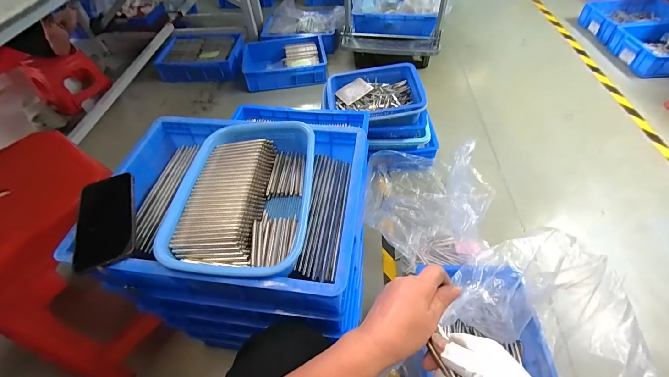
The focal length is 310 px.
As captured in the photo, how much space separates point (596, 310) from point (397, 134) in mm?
667

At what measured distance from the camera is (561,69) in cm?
148.9

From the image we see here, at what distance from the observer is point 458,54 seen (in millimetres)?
1597

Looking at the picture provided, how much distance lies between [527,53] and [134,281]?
1.912 m

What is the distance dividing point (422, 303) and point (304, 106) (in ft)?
5.403

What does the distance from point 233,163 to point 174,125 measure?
0.168m

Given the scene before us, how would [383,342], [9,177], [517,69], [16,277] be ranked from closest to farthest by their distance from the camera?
[383,342]
[16,277]
[9,177]
[517,69]

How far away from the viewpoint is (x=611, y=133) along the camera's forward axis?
119.4 centimetres

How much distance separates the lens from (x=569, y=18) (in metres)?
1.736

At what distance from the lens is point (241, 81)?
5.311 ft

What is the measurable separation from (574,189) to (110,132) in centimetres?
185.6

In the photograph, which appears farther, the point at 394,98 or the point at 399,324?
the point at 394,98

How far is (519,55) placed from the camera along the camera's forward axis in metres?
1.613

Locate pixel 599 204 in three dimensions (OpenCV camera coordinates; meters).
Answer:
(0.874, 0.052, 1.023)

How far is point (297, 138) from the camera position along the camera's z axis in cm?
55.5

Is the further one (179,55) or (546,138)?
(179,55)

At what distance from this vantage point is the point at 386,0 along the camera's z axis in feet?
4.920

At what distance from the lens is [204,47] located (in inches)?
68.83

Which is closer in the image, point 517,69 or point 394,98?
point 394,98

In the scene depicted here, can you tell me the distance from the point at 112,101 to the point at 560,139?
1920 millimetres

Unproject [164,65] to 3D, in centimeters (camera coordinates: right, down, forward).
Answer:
(-88.8, -64.1, 161.8)

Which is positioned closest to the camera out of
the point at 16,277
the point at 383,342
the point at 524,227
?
the point at 383,342

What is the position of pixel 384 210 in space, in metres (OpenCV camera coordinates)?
(0.158, 0.070, 0.975)
